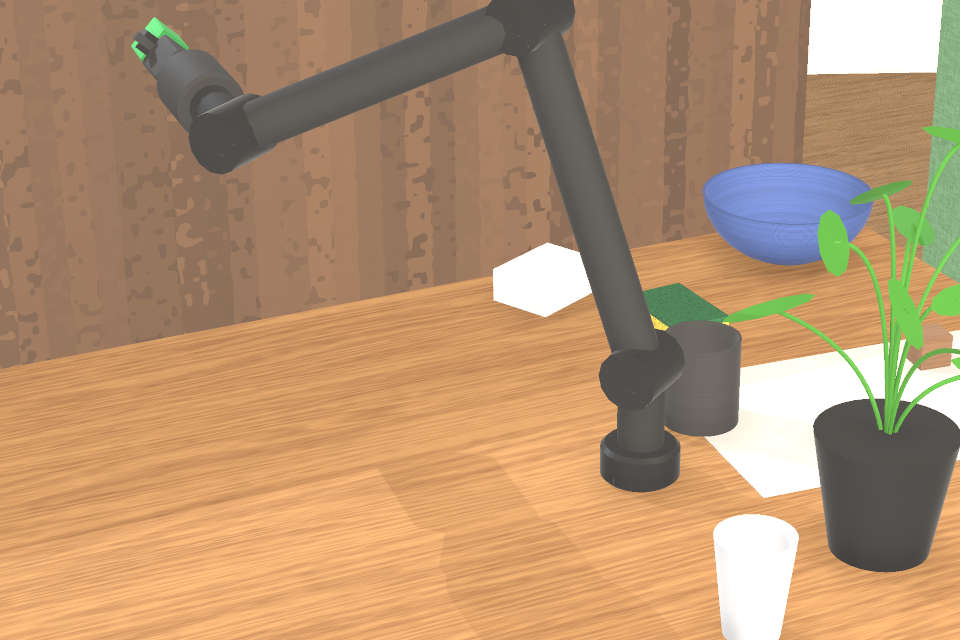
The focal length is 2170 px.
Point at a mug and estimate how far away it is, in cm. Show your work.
Location: (705, 379)
Endpoints: (703, 320), (703, 436)
Apparent span = 436 - 320 = 116 px
Real span ≈ 11.7 cm
Depth = focal length × real span / apparent span = 2170 × 11.7 / 116 = 218.9 cm
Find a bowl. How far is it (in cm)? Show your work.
Location: (785, 204)
Endpoints: (708, 214), (869, 214)
Apparent span = 869 - 708 = 161 px
Real span ≈ 17.9 cm
Depth = focal length × real span / apparent span = 2170 × 17.9 / 161 = 241.3 cm
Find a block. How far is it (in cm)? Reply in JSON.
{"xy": [931, 342], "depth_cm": 220.9}
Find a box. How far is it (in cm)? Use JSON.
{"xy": [541, 280], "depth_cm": 234.5}
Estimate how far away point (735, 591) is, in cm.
173.9
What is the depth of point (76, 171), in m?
2.31
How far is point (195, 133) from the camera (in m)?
1.92
